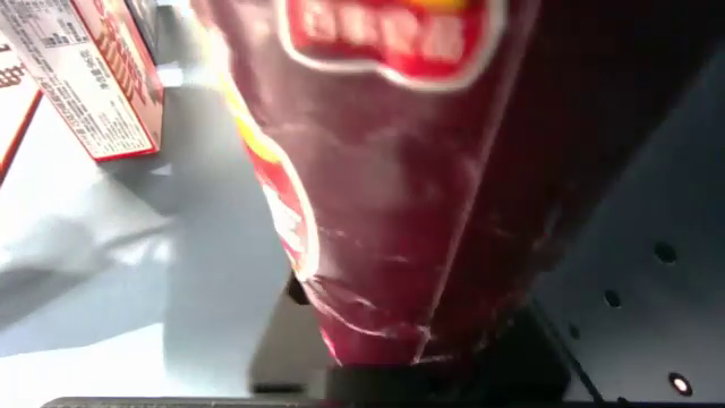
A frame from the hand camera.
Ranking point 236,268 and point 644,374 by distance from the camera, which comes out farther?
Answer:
point 236,268
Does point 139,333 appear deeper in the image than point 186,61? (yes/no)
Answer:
no
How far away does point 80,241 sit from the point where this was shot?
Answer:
around 25.1 centimeters
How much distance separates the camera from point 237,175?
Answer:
around 29.8 centimeters
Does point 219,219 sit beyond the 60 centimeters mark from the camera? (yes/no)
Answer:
no
